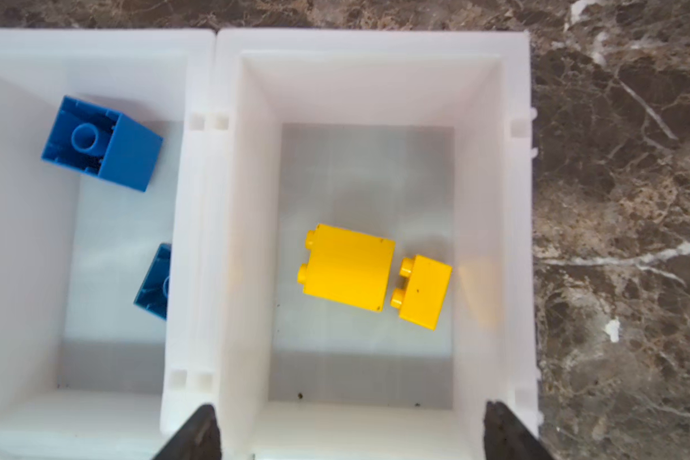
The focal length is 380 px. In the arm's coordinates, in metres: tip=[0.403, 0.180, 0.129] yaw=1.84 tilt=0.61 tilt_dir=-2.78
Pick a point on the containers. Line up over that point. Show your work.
Containers: at (373, 41)
Spot straight below the gripper: (359, 338)
Offset right in the picture ≈ 0.009 m
Offset up in the picture ≈ 0.116 m
Picture right, in the arm's axes = (cos(yaw), sin(yaw)) = (cos(1.84), sin(1.84)) = (-0.266, 0.964)
Picture up, in the arm's axes = (-sin(yaw), cos(yaw)) = (-0.964, -0.266)
Move = offset right · picture right + offset up · picture up = 0.009 · (-0.266, 0.964) + 0.116 · (-0.964, -0.266) = (-0.114, -0.022) m
Target = tip + move = (0.403, 0.180) + (-0.114, -0.022) = (0.289, 0.158) m
Distance to move = √((-0.114)² + (-0.022)²) = 0.116 m
Lined up before moving (within 0.02 m)? 0.116 ≥ 0.02, so no
